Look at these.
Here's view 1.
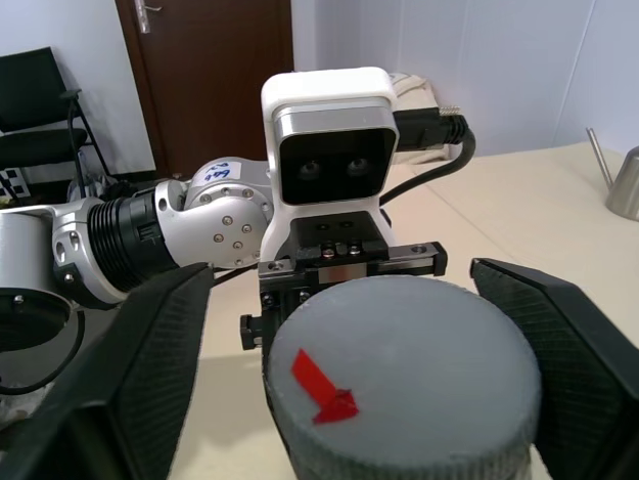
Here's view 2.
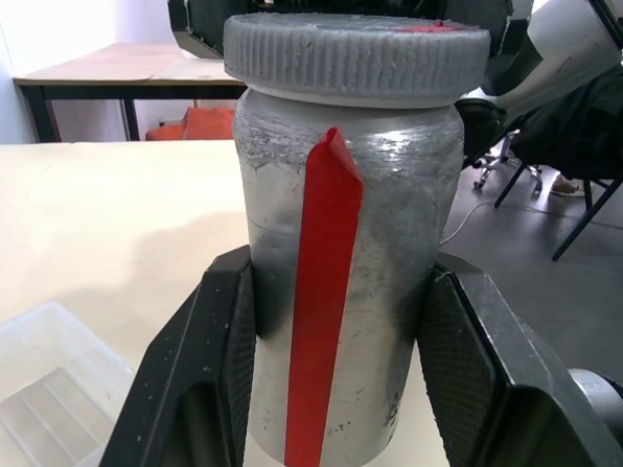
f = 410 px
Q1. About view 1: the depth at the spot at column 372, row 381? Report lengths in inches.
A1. 2.7 inches.

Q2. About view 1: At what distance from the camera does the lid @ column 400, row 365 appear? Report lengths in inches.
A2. That's 2.8 inches.

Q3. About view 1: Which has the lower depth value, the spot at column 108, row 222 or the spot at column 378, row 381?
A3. The nearer one is the spot at column 378, row 381.

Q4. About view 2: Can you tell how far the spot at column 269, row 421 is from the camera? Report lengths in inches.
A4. Its depth is about 3.9 inches.

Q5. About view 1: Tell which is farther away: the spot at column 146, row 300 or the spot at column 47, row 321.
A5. The spot at column 47, row 321 is further.

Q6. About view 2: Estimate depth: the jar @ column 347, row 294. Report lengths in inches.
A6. I'd say 3.0 inches.

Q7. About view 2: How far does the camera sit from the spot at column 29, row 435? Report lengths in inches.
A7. About 9.7 inches.

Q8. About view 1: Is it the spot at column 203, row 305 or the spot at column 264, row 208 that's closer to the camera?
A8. That's the spot at column 203, row 305.

